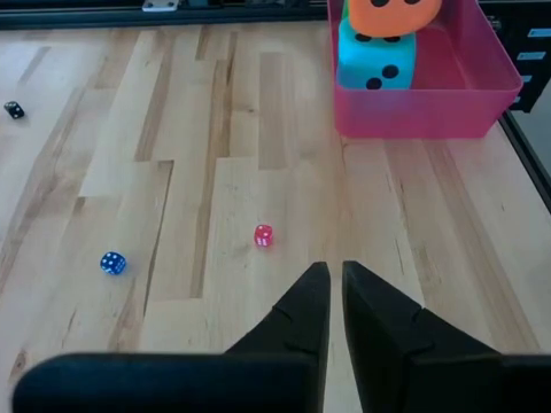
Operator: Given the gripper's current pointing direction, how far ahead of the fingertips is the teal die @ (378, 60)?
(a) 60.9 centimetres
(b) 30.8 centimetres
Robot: (b) 30.8 centimetres
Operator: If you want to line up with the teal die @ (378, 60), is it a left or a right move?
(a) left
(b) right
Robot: (b) right
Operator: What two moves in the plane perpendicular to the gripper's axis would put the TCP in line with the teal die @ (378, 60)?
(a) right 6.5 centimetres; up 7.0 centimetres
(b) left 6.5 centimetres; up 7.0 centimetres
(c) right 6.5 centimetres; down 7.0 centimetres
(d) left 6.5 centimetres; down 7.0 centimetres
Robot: (a) right 6.5 centimetres; up 7.0 centimetres
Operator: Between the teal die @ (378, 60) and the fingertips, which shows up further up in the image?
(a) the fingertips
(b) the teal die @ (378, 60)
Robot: (b) the teal die @ (378, 60)
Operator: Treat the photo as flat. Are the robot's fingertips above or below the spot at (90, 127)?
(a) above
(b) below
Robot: (b) below
